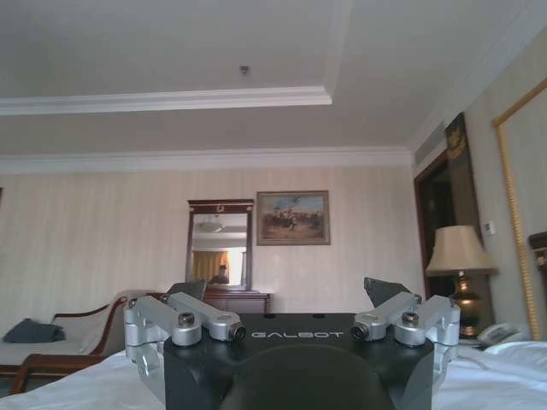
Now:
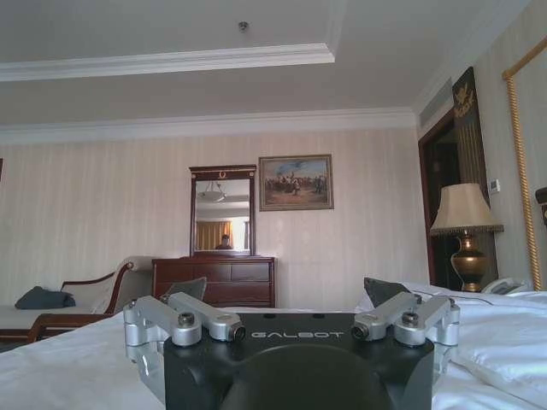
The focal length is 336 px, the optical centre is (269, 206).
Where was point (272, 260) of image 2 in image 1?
[267, 296]
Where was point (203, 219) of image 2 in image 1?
[200, 248]
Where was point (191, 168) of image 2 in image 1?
[189, 201]
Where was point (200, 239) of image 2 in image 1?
[196, 271]
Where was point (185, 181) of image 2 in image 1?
[183, 214]
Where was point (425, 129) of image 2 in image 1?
[420, 168]
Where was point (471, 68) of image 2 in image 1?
[462, 114]
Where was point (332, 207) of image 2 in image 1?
[328, 243]
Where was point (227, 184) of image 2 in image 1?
[225, 217]
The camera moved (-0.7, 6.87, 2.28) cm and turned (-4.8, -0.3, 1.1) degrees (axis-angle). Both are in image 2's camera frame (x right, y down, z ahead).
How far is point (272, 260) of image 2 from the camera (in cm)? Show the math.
Match in image 1: (267, 296)
Lens distortion: small
With the camera's turn undone = (267, 296) rotated by (4.8, 0.3, -1.1) degrees = (270, 266)
Parallax in y = 266 − 260 = 6 px, too small to triangulate
Estimated depth ≈ 298.0 cm
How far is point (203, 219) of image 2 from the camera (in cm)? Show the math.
Match in image 1: (200, 248)
Lens distortion: small
With the camera's turn undone = (200, 248) rotated by (4.8, 0.3, -1.1) degrees = (203, 221)
Parallax in y = 221 − 219 = 2 px, too small to triangulate
Estimated depth ≈ 351.4 cm
